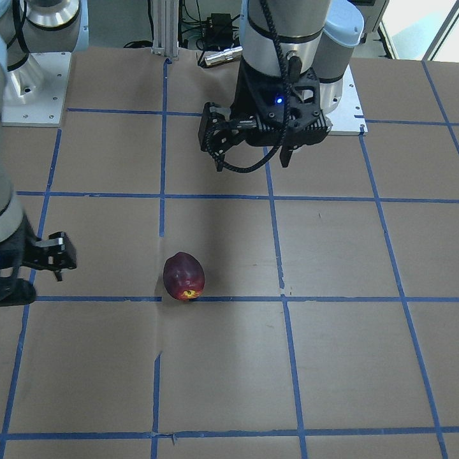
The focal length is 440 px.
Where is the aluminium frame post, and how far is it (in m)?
(166, 13), 1.090 m
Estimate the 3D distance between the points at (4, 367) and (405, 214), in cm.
86.6
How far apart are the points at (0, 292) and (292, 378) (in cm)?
54.3
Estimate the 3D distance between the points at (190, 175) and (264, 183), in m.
0.168
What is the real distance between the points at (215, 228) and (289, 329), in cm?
25.5
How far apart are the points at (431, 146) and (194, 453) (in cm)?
89.0
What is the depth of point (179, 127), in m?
1.080
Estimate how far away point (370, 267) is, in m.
0.907
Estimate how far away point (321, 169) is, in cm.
103.4
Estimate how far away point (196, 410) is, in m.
0.757
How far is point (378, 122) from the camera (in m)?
1.103
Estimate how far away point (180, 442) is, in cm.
73.0
